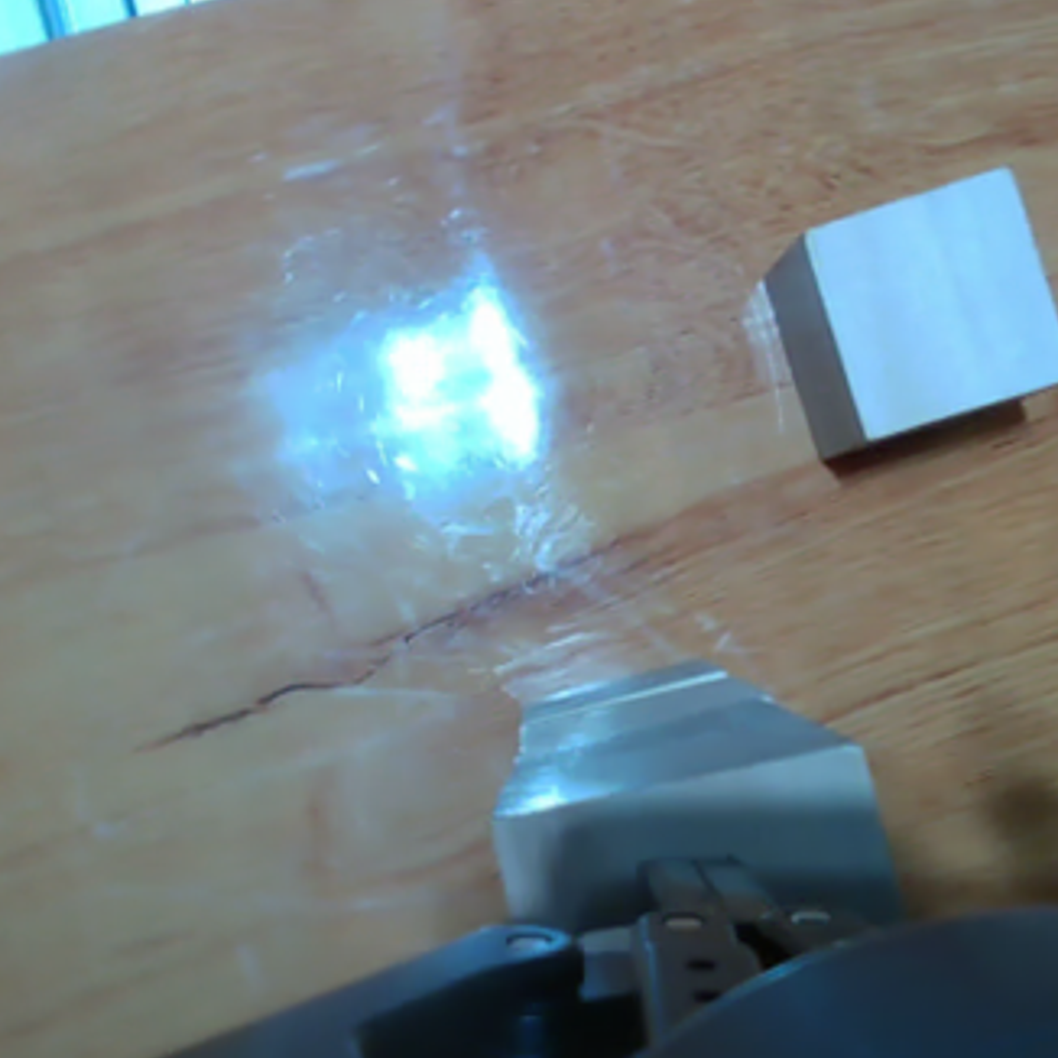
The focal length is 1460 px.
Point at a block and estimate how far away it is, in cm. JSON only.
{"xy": [907, 287], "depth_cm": 39.8}
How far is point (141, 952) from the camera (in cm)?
46.0
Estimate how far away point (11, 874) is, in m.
0.46
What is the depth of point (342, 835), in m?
0.46
